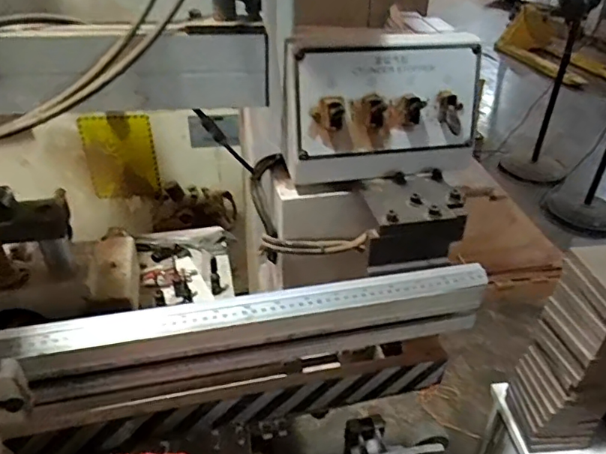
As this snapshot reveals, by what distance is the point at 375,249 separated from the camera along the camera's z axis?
0.562m

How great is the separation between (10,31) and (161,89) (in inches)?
5.81

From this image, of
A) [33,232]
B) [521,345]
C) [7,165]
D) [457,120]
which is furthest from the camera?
[521,345]

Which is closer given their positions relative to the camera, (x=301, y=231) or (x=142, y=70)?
(x=142, y=70)

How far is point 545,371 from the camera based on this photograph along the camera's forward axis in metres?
0.692

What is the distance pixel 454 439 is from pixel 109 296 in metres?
1.363

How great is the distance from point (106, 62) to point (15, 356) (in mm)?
294

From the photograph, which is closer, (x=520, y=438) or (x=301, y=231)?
(x=301, y=231)

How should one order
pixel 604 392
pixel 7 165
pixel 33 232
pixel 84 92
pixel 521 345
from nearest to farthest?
1. pixel 84 92
2. pixel 604 392
3. pixel 33 232
4. pixel 7 165
5. pixel 521 345

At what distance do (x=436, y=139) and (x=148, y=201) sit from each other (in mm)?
1343

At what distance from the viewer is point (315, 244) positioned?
0.648 meters

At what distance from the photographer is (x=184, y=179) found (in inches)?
68.02

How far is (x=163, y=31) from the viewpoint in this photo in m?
0.536

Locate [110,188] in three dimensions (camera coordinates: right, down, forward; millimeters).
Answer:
(-625, -126, 1722)

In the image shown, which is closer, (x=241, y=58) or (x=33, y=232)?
(x=241, y=58)

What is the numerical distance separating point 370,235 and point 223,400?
262 millimetres

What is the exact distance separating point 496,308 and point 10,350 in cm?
190.3

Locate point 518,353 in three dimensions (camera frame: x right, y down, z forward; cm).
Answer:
(83.0, 48.6, 193.5)

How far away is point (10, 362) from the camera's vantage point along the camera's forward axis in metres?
0.492

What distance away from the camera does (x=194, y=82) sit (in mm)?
564

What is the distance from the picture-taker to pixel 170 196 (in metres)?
1.758

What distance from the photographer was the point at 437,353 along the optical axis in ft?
2.179

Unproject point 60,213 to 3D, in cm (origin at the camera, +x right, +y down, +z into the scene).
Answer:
(-34.3, -1.8, 75.2)
